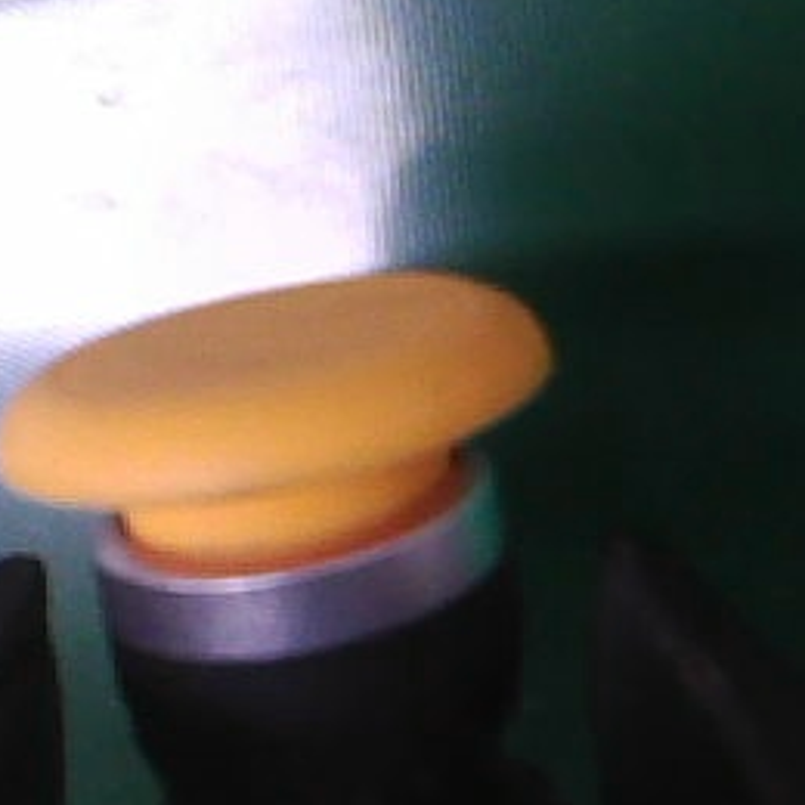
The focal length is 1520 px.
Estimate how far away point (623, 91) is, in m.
0.180
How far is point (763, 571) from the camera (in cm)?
17.8
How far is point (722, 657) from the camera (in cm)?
9.1
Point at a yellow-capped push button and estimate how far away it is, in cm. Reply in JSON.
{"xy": [280, 428], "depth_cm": 9.5}
